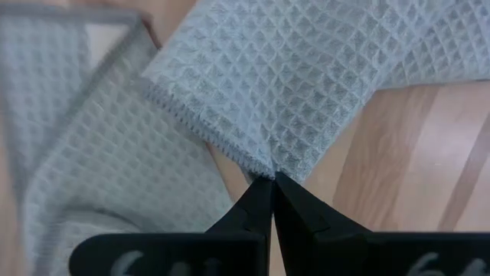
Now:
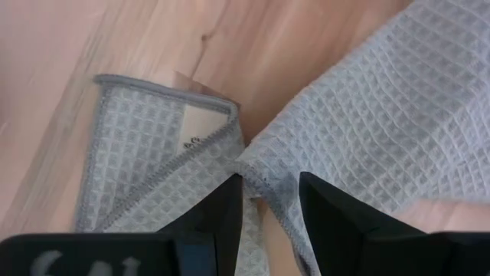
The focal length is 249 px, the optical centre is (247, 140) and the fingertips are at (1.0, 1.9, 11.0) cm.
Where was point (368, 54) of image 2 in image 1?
out of view
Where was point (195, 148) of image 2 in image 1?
[101, 68]
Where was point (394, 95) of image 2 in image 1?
out of view
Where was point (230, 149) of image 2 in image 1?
[141, 61]
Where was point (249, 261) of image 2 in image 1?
[200, 183]
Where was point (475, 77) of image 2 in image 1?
out of view
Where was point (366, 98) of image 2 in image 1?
out of view
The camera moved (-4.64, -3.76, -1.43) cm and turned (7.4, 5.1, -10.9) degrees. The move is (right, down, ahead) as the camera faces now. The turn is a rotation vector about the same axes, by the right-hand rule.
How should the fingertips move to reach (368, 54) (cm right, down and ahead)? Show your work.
Match in image 1: out of view, so can't triangulate
Depth by eye ≈ 14.3 cm
Right of the camera = (x - centre x) × depth / focal length = (368 - 247) × 14.3 / 249 = 6.9 cm
Down from the camera = (y - centre y) × depth / focal length = (54 - 140) × 14.3 / 249 = -4.9 cm
Offset = (right, down, depth) - fingertips = (6.9, -4.9, 14.3) - (1.0, 1.9, 11.0) = (5.9, -6.8, 3.3) cm
If I closed now, would that point be between the fingertips? no
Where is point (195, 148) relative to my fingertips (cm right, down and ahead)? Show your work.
Match in image 1: (101, 68)
Lens distortion: small
Corrected for the turn = (101, 68) rotated by (-7.4, -5.1, 10.9) degrees = (90, 70)
Parallax in x = 90 - 195 = -105 px
Pixels from centre = 90 - 247 = -157 px
Depth = (focal length × move right - pixels from centre × move ahead) / parallax = (249 × (-4.64) - (-157) × (-1.43)) / (-105) = (-1155.36 - 224.51) / (-105) = -1379.87 / (-105) = 13.1 cm
Right of the camera = (x - centre x) × depth / focal length = (195 - 247) × 13.1 / 249 = -2.7 cm
Down from the camera = (y - centre y) × depth / focal length = (148 - 140) × 13.1 / 249 = 0.4 cm
Offset = (right, down, depth) - fingertips = (-2.7, 0.4, 13.1) - (1.0, 1.9, 11.0) = (-3.7, -1.5, 2.1) cm
If I closed now, would that point be between the fingertips? no
